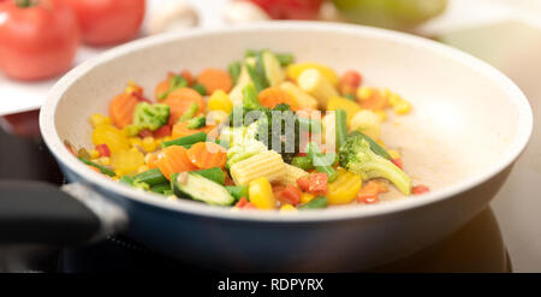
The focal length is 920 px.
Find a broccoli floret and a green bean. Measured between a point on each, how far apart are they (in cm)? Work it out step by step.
Broccoli floret: at (370, 164), depth ~ 49.6 cm
Green bean: at (186, 140), depth ~ 50.9 cm
Gap across the image ~ 10.2 cm
Depth gap = 50.9 - 49.6 = 1.3 cm
Total distance = sqrt(gap across the image**2 + depth gap**2) = sqrt(10.2**2 + 1.3**2) = 10.3 cm
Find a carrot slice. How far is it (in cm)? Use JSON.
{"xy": [183, 102], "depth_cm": 56.1}
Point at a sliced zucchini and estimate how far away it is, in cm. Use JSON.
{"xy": [201, 189], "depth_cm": 45.3}
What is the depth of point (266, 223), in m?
0.395
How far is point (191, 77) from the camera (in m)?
0.590
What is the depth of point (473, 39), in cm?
69.7
